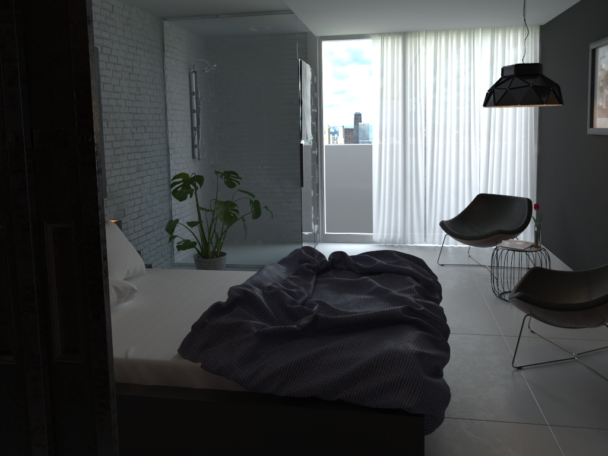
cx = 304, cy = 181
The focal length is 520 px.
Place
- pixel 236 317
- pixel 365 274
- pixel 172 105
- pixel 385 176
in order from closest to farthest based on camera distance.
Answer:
pixel 236 317
pixel 365 274
pixel 172 105
pixel 385 176

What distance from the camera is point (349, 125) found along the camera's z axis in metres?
6.35

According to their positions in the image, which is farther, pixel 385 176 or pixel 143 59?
pixel 385 176

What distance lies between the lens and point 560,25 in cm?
510

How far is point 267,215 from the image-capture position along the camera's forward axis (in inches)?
210

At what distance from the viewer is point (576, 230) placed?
465cm

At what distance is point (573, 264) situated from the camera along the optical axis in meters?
4.71

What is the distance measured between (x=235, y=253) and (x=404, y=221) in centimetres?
206

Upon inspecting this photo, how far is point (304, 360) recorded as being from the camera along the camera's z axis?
218 centimetres

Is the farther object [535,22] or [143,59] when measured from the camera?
[535,22]

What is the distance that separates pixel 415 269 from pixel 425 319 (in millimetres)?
605

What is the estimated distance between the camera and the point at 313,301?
2.69 meters

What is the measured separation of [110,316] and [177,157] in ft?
14.9

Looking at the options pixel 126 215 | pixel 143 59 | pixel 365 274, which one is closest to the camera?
pixel 365 274

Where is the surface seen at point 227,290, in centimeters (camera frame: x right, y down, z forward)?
(-48, 68, 328)

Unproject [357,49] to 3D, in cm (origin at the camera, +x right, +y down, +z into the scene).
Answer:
(64, -157, 624)

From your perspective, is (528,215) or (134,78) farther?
(528,215)

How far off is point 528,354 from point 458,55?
11.9 feet

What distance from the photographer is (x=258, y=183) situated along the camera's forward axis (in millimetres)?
5328

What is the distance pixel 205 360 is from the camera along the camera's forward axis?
2268 millimetres

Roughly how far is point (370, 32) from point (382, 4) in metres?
1.43

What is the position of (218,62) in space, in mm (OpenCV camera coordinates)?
(-861, -1196, 5263)

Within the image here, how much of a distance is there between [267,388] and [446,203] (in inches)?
175
